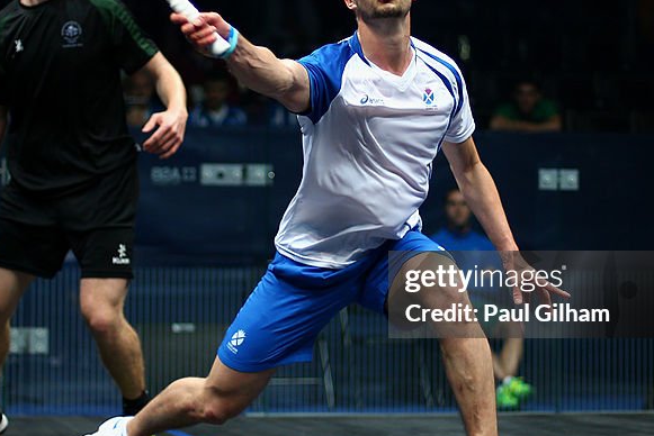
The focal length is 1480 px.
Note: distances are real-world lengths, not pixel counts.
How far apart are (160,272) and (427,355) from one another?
1.17 m

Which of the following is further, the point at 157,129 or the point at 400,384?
the point at 400,384

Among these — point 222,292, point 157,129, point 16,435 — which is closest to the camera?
point 157,129

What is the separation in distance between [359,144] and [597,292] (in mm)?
3373

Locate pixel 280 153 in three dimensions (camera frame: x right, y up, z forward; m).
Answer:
(-0.19, 0.27, 6.21)

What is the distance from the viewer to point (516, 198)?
638cm

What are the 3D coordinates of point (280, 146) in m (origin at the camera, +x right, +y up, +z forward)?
(-0.19, 0.30, 6.22)

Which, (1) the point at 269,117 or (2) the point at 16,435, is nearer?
(2) the point at 16,435

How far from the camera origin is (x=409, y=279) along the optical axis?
129 inches

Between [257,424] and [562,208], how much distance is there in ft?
5.65

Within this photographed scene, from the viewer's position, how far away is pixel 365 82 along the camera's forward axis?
10.5ft

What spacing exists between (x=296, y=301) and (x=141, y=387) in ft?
3.53

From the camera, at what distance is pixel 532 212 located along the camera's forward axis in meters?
6.41

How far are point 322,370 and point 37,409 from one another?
118 centimetres

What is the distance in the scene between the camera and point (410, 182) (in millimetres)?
3322

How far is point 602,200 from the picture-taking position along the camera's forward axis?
6.46 metres

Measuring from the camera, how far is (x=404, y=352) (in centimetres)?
623

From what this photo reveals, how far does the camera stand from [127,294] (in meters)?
6.05

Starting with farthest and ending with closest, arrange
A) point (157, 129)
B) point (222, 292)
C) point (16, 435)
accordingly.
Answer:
point (222, 292)
point (16, 435)
point (157, 129)

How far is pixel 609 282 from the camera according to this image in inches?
253

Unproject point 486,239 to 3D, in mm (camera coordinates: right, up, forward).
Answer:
(688, -94, 6402)

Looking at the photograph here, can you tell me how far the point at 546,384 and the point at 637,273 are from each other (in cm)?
64

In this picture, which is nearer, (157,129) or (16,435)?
(157,129)
